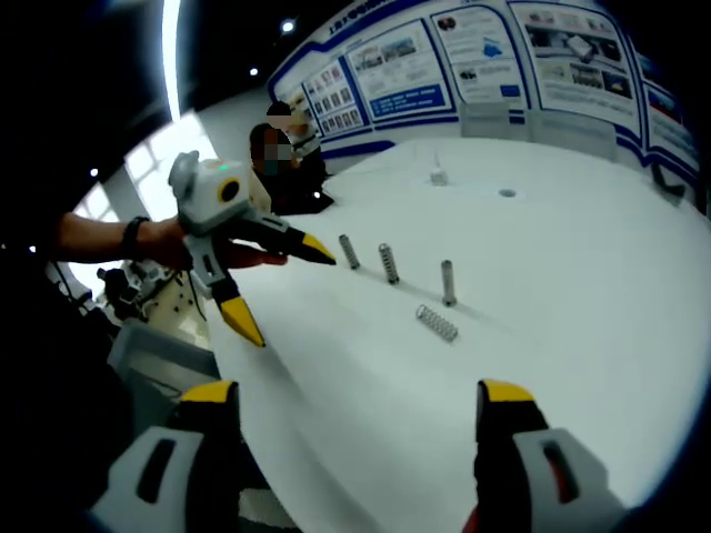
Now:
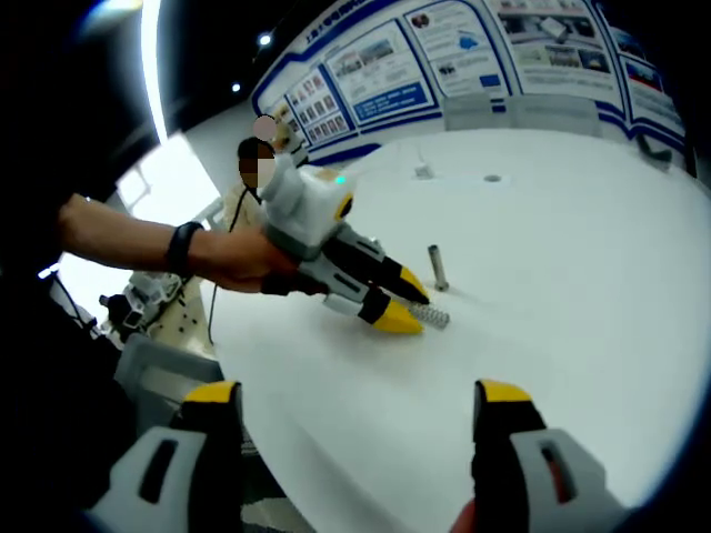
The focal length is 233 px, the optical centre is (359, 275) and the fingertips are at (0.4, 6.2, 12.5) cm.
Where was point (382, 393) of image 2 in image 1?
[384, 399]
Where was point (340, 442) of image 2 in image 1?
[337, 447]
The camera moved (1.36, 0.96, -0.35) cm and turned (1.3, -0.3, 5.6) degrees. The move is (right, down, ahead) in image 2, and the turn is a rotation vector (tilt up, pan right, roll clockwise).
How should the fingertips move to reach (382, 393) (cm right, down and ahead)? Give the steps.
In image 1: (384, 399)
Lens distortion: too large to triangulate
Depth ≈ 19.1 cm
Right of the camera ≈ 2.1 cm
Down from the camera ≈ 10.7 cm
From the fingertips = (right, down, depth) − fingertips = (2.1, 10.7, 19.1) − (0.4, 6.2, 12.5) = (1.7, 4.5, 6.6) cm
Between the fingers? no
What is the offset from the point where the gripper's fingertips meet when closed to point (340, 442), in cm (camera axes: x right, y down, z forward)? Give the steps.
In image 1: (337, 447)
Lens distortion: too large to triangulate
Depth ≈ 16.6 cm
Right of the camera ≈ -1.7 cm
Down from the camera ≈ 14.7 cm
From the fingertips = (right, down, depth) − fingertips = (-1.7, 14.7, 16.6) − (0.4, 6.2, 12.5) = (-2.1, 8.5, 4.1) cm
Between the fingers? no
